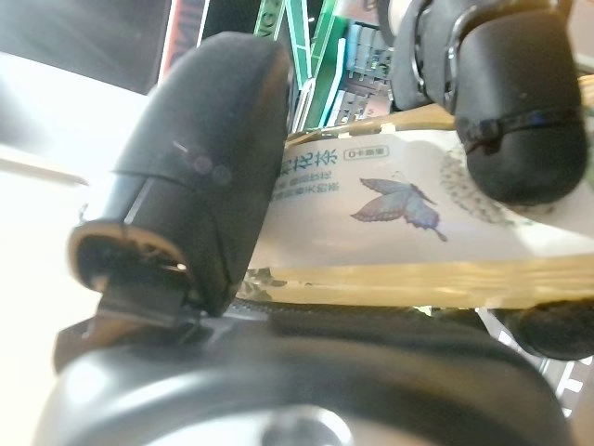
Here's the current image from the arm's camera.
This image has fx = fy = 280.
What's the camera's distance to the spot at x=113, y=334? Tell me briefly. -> The distance from the camera to the spot at x=113, y=334 is 5.4 centimeters.
